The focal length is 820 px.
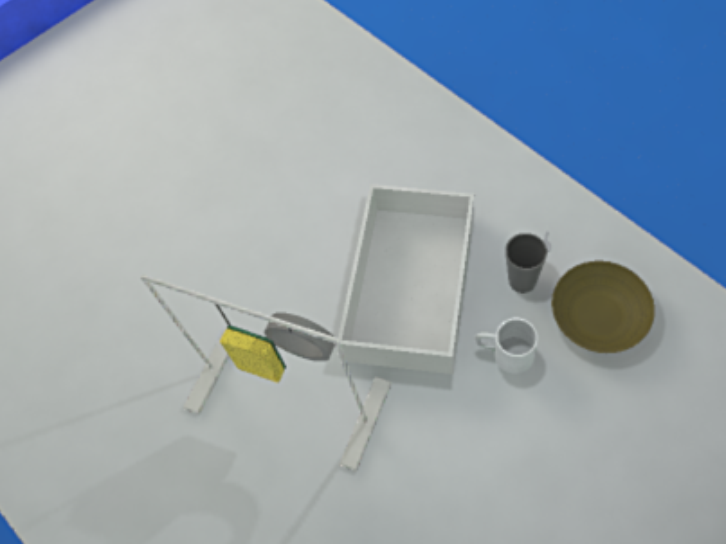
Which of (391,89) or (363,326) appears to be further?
(391,89)

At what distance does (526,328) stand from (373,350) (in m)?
0.262

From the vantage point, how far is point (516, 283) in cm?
144.1

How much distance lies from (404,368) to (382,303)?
0.430 feet

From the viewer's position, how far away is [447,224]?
1555 mm

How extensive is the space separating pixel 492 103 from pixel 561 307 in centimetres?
131.2

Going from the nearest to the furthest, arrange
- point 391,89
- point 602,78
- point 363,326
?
point 363,326 → point 391,89 → point 602,78

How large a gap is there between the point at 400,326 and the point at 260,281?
0.281 m

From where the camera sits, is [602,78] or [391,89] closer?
[391,89]

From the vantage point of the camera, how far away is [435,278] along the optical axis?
150.5 cm

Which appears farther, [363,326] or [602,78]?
[602,78]

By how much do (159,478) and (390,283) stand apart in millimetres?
509

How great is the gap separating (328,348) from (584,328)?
1.703 ft

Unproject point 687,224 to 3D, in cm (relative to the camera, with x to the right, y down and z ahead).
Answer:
(94.1, -13.7, 231.2)

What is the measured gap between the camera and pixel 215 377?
145.6cm

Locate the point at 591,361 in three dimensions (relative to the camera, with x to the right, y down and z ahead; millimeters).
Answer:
(395, 155, 1399)

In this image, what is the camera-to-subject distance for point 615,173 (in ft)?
7.937

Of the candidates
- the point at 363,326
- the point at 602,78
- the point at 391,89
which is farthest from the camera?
the point at 602,78

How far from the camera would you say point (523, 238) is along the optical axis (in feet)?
4.635

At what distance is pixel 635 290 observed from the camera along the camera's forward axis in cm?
142.4

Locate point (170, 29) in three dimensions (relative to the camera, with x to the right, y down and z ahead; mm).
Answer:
(-435, -549, 1877)

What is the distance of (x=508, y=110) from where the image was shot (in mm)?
2573

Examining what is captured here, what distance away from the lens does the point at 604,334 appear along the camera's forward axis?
141.5 centimetres
